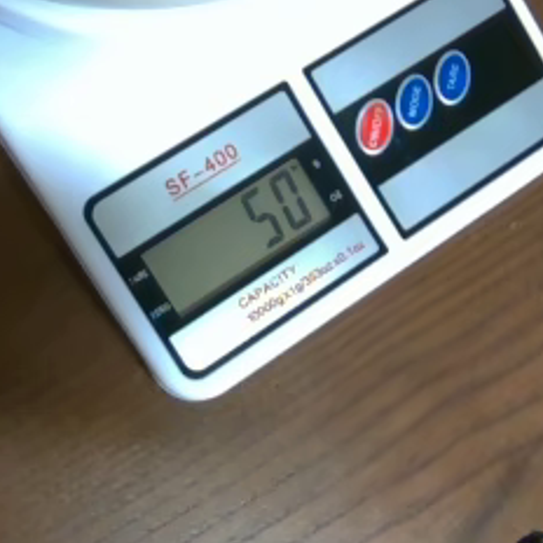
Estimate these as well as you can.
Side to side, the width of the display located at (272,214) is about 1.9 centimetres.
